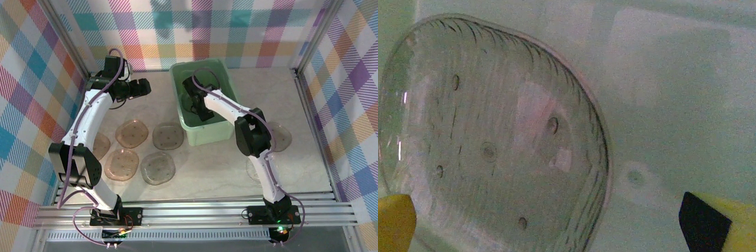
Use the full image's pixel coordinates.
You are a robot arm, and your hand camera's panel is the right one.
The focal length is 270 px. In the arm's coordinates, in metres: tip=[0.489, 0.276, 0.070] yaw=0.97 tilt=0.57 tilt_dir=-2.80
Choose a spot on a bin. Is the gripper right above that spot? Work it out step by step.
Bin: pixel (670, 44)
Spot straight below the gripper: (588, 167)
Gap right in the picture ~ 0.034 m
Gap up in the picture ~ 0.057 m
Picture right, in the arm's axes = (cos(yaw), sin(yaw)) = (cos(0.97), sin(0.97)) = (0.565, 0.825)
Picture up, in the arm's axes = (-sin(yaw), cos(yaw)) = (-0.825, 0.565)
Move = gap right * picture right + gap up * picture up = 0.034 * (0.565, 0.825) + 0.057 * (-0.825, 0.565) = (-0.028, 0.060) m
Target = tip + move = (0.489, 0.276) + (-0.028, 0.060) = (0.461, 0.336) m
Length of the move = sqrt((-0.028)**2 + 0.060**2) = 0.066 m
Lined up (within 0.02 m)? 0.066 >= 0.02, so no
